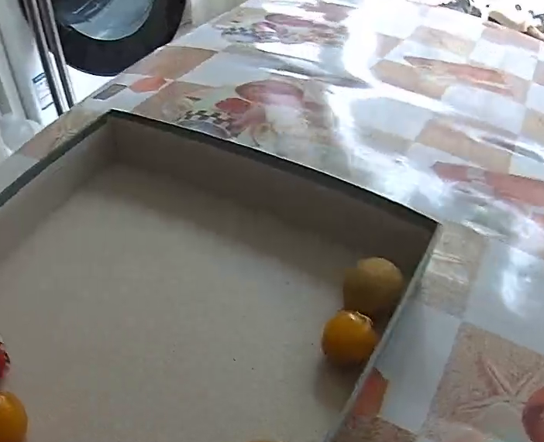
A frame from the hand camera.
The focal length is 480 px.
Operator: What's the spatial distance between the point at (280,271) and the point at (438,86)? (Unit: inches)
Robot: 9.7 inches
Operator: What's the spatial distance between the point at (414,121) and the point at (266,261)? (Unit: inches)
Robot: 6.8 inches
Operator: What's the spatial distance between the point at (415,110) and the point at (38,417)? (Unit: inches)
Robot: 12.4 inches
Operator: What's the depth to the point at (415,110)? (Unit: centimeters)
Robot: 34.5 centimeters
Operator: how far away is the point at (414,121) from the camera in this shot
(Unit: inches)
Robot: 13.1 inches
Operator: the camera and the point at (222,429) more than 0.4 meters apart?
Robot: No
